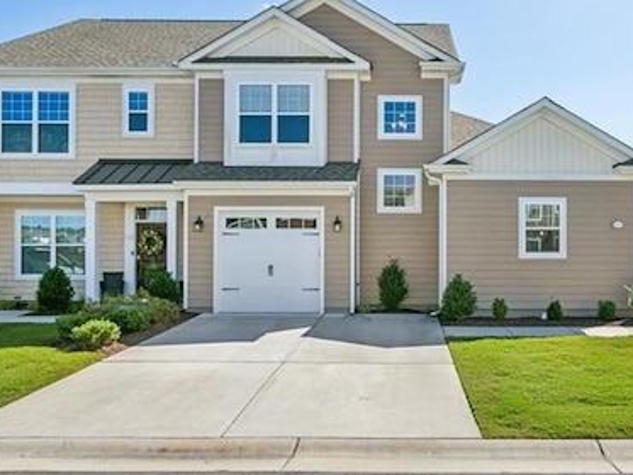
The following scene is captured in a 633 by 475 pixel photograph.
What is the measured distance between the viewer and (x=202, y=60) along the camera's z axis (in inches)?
648

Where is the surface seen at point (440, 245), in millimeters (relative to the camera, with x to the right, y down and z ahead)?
(3163, 194, 14380)

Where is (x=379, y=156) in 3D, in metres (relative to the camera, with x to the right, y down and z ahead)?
(1.81, -2.29, 16.36)

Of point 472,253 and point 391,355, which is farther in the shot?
point 472,253

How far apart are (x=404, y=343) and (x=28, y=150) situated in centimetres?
1303

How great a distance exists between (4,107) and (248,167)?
755 cm

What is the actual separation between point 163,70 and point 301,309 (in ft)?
26.2

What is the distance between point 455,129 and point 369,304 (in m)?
6.56

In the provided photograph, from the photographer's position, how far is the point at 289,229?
50.0 feet

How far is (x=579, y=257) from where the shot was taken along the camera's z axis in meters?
13.6

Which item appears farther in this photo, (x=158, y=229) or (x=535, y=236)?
(x=158, y=229)

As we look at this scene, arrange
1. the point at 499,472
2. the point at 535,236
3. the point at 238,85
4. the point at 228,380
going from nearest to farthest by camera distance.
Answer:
the point at 499,472
the point at 228,380
the point at 535,236
the point at 238,85

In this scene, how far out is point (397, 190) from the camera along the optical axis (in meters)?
16.2

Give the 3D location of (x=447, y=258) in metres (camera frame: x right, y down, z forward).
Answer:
(3.27, 0.53, 14.06)

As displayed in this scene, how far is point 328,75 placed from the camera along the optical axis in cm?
1623

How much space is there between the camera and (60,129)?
1791cm

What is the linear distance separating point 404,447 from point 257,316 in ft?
30.3

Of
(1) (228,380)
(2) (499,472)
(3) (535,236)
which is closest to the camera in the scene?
(2) (499,472)

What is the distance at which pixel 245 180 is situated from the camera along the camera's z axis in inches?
596

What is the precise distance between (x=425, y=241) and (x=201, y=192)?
6115 millimetres

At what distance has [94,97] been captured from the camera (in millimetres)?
17766

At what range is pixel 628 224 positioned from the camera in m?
13.5
